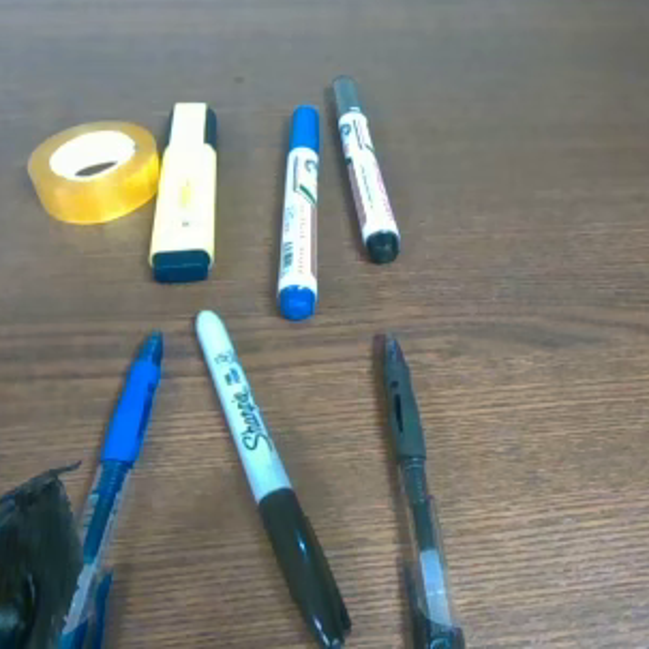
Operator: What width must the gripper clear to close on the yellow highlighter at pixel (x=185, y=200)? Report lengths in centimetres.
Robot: 2.5 cm
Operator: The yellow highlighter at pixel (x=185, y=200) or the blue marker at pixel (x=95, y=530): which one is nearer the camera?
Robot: The blue marker
